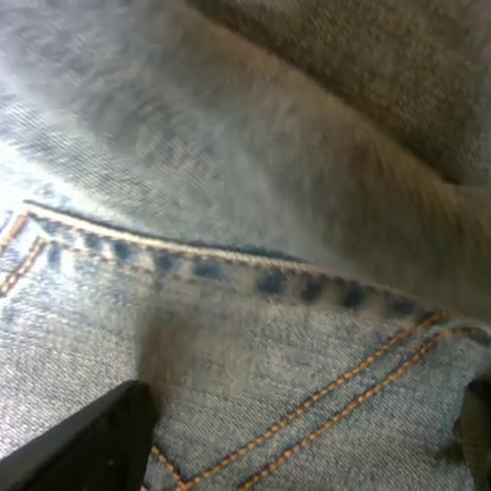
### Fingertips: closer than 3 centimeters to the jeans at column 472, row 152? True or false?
False

